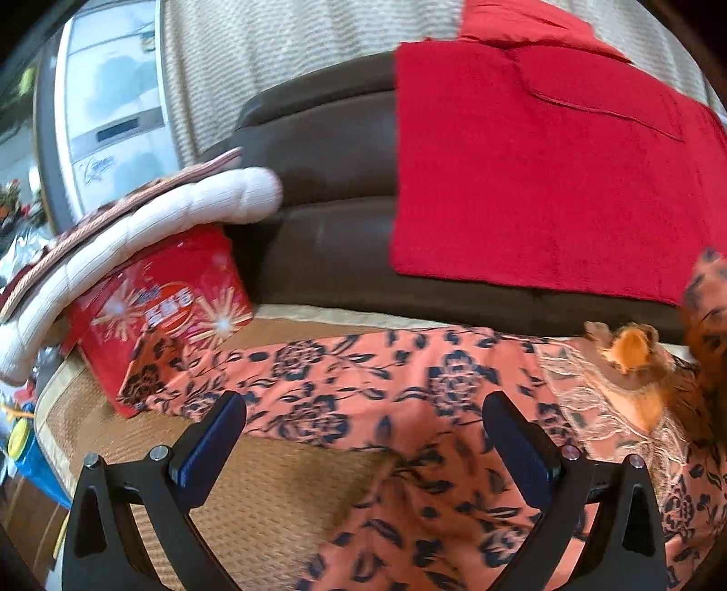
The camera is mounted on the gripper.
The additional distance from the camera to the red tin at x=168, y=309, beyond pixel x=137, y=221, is 8.7 centimeters.
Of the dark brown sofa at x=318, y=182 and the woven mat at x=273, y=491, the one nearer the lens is the woven mat.
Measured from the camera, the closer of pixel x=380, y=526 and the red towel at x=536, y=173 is pixel x=380, y=526.
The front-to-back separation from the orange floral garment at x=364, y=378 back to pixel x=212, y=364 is 7.1 centimeters.
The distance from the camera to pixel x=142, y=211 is 24.1 centimeters.
